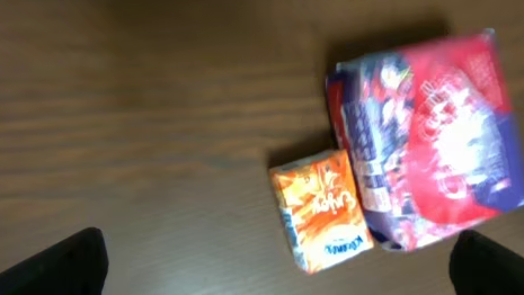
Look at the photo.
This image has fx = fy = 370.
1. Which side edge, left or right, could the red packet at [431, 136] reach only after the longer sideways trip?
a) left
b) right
a) left
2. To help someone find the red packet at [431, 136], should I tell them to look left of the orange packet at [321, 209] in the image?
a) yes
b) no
b) no
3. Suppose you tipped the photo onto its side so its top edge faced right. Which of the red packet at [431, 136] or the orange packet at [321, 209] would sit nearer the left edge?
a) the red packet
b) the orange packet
b) the orange packet
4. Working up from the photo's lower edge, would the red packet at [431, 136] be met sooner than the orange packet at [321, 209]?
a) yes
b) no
b) no
